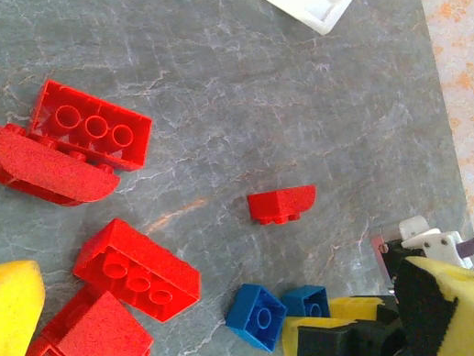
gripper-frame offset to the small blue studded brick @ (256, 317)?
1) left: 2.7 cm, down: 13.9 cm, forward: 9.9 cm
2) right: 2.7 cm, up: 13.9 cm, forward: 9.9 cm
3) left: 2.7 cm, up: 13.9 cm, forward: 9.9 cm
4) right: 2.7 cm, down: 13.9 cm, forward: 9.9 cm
4
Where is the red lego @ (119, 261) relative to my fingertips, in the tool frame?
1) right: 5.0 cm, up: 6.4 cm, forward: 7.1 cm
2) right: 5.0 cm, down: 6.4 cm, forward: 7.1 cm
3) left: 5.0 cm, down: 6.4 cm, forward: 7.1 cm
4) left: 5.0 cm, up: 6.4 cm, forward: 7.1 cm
3
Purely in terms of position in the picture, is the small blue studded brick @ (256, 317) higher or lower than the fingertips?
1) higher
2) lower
2
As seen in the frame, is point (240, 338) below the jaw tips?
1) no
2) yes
2
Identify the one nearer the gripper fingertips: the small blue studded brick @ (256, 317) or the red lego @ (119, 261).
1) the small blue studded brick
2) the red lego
2
